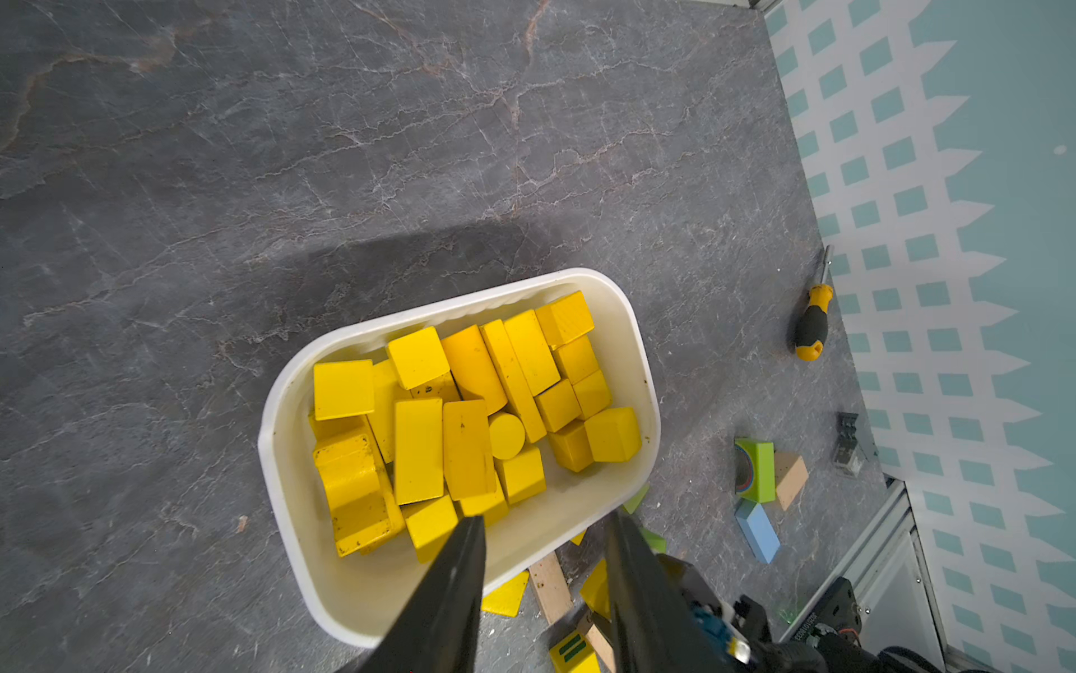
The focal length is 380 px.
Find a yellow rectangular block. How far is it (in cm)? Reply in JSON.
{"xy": [420, 450], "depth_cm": 24.4}
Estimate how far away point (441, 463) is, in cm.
24.7
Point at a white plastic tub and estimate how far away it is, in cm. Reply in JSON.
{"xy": [356, 590], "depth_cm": 21.6}
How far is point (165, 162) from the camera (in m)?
0.22
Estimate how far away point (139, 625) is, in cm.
20.1
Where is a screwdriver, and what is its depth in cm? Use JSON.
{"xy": [812, 328], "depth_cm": 47.9}
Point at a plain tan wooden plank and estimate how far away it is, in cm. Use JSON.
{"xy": [547, 578], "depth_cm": 29.8}
